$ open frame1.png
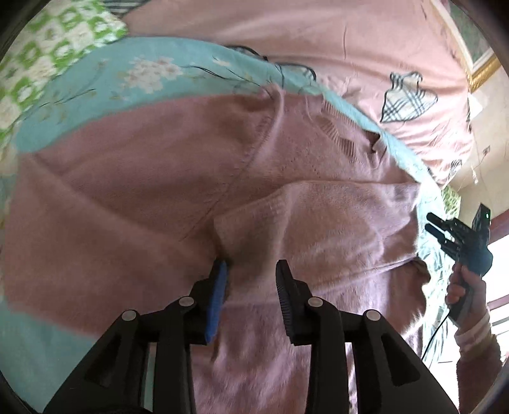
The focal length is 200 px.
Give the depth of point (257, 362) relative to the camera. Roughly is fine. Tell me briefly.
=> Roughly 0.14 meters.
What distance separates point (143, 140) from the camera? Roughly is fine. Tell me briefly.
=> The camera is 0.16 meters from point (143, 140).
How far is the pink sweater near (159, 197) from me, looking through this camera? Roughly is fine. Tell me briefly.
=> Maybe 0.15 meters.
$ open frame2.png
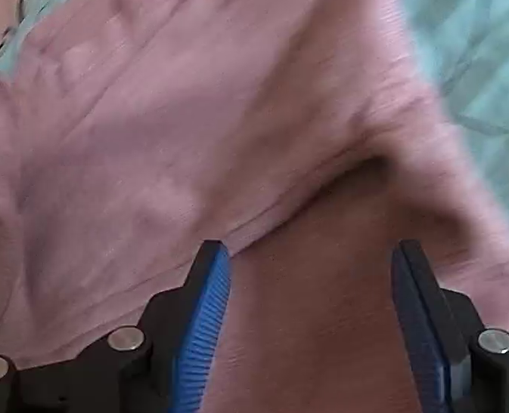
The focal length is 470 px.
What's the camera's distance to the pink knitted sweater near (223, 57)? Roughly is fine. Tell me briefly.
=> Looks like 0.24 meters.
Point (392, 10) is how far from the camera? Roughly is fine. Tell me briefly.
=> Roughly 0.17 meters from the viewpoint.
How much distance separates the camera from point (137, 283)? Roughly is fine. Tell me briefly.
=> Point (137, 283) sits about 0.25 meters away.
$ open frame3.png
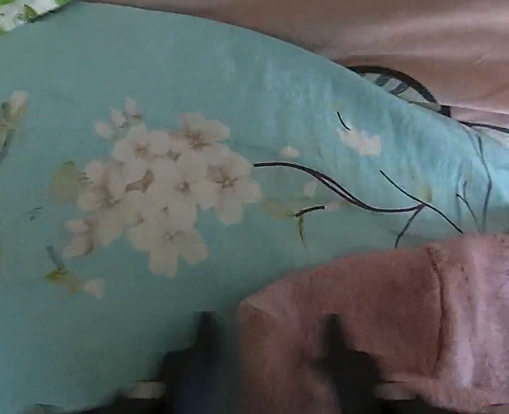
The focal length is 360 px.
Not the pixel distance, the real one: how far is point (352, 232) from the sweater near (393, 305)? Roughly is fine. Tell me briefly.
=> About 0.04 meters, straight-line.
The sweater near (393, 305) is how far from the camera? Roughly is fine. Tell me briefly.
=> Its depth is about 0.14 meters.
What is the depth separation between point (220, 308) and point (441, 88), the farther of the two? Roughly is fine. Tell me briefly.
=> I'd say 0.07 meters.
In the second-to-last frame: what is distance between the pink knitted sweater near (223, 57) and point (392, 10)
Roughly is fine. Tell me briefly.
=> Just about 0.10 meters.
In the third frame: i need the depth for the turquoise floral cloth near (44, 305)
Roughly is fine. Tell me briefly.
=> Looks like 0.11 meters.
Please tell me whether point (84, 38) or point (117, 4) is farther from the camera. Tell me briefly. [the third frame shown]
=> It would be point (117, 4).
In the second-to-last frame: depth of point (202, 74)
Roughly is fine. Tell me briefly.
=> 0.25 meters, roughly.
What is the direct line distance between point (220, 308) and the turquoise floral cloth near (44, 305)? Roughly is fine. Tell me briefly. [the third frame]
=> Just about 0.07 meters.
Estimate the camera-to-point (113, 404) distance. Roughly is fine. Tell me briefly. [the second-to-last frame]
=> Roughly 0.07 meters from the viewpoint.
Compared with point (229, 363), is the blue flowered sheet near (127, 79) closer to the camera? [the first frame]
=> no
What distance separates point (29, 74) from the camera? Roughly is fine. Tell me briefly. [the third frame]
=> It's 0.14 meters away.
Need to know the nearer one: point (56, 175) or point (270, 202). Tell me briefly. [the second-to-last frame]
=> Point (270, 202) is closer.
